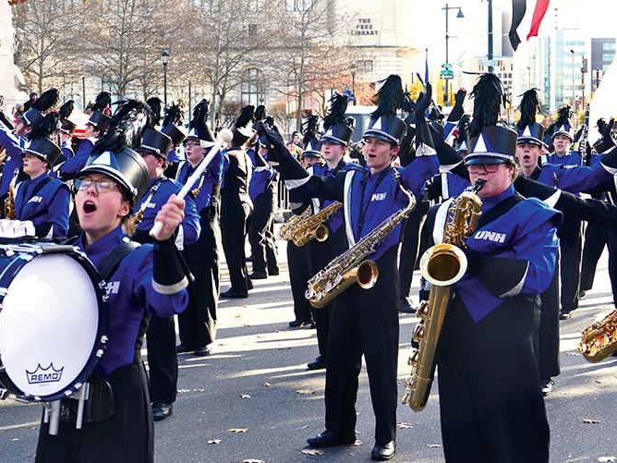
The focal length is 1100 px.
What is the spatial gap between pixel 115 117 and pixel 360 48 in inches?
2254

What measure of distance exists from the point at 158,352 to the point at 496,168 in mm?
3657

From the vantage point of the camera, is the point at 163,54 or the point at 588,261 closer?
the point at 588,261

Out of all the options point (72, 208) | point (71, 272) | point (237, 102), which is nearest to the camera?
point (71, 272)

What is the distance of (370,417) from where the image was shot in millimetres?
8086

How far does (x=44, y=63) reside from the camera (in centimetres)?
4328

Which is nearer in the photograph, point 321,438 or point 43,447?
point 43,447

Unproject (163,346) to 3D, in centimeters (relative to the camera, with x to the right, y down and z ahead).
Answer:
(-108, 86, 826)

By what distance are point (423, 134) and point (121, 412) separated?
367 cm

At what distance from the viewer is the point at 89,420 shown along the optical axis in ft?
13.8

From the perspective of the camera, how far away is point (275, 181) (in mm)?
18938

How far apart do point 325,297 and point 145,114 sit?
7.57 feet

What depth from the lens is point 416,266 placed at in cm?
1580

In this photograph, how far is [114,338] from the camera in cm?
435

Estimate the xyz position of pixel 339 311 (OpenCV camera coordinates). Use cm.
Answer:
(20, 52, 716)

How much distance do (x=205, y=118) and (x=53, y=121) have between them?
82.1 inches

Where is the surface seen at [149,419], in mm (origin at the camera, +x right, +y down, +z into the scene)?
(-643, 757, 4449)

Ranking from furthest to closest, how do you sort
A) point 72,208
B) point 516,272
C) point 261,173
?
point 261,173 > point 72,208 > point 516,272

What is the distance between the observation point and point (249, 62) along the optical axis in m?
49.9

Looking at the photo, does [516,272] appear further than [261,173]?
No

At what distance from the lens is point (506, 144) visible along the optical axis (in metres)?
5.52

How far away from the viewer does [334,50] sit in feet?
179

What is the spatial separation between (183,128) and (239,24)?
39932 mm
